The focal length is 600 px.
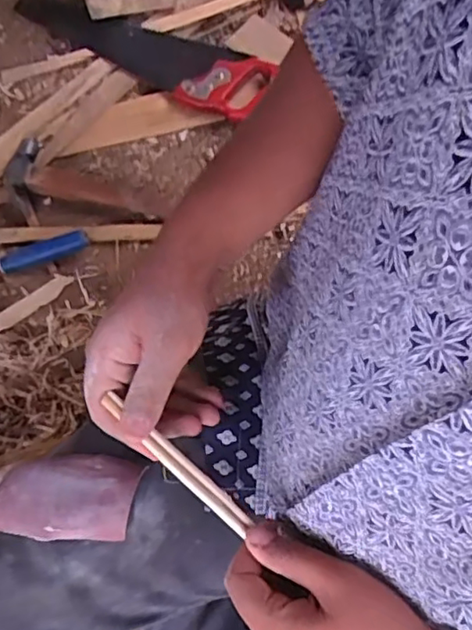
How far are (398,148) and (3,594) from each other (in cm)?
38.6

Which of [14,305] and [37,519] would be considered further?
[14,305]

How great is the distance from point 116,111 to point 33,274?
0.258 metres

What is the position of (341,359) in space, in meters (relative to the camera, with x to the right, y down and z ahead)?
(0.054, 0.024, 0.301)

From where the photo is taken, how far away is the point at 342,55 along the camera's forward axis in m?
0.394

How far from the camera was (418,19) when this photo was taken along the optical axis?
0.248 metres

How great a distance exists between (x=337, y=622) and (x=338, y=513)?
0.060 meters

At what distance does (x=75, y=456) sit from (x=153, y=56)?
65.1 cm

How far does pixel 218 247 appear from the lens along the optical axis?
0.396 metres

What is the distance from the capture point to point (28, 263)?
0.762 meters

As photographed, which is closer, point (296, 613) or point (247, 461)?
point (296, 613)

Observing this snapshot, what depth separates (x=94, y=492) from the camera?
1.405ft

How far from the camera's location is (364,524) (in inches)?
12.32

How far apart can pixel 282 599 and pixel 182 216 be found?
24.0cm

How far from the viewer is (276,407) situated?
39.4cm

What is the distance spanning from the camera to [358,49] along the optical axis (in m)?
0.392

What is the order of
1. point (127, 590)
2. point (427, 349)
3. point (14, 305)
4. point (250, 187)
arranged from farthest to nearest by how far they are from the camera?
point (14, 305) → point (127, 590) → point (250, 187) → point (427, 349)

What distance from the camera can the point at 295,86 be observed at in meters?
0.405

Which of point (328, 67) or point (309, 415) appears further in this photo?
point (328, 67)

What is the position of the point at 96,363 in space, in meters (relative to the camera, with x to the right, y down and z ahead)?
(-0.085, 0.032, 0.376)

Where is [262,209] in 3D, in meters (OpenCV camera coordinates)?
(0.018, -0.066, 0.407)

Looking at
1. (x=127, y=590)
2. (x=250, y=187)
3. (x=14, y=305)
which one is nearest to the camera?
(x=250, y=187)

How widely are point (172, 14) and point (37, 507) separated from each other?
0.741 metres
